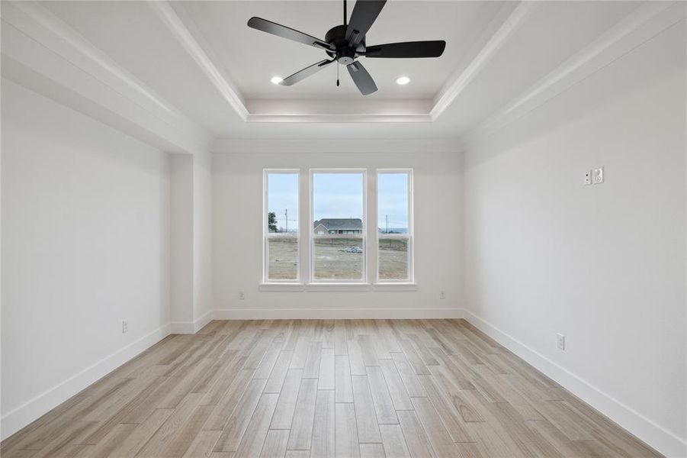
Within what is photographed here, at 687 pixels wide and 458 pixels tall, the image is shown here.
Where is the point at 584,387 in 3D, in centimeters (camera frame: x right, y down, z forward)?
(186, 122, 251)

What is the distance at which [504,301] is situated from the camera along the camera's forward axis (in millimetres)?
3711

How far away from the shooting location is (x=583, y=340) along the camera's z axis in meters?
2.55

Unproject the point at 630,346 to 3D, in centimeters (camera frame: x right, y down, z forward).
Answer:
(191, 78, 216)

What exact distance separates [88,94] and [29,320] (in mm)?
1668

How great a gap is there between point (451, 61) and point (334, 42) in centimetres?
157

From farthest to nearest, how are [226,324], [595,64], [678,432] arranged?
[226,324]
[595,64]
[678,432]

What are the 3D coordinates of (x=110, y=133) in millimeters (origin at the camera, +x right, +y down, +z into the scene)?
(-2197, -901, 3057)

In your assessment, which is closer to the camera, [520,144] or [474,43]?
[474,43]

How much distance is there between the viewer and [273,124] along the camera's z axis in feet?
13.3

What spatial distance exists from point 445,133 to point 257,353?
3.68 m

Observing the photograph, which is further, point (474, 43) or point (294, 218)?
point (294, 218)

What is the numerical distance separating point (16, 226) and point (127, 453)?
1642 millimetres

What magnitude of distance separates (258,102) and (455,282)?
3697 millimetres

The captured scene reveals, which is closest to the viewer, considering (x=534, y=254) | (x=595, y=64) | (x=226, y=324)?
(x=595, y=64)

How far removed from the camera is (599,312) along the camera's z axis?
2.41 m

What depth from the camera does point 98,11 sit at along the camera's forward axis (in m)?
1.97

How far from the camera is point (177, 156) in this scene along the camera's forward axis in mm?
4109

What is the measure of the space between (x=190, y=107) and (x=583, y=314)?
4.16 m

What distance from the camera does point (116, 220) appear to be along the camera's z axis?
315 cm

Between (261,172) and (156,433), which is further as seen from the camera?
(261,172)

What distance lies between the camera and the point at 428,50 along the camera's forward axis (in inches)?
84.5

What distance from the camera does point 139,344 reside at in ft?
11.4
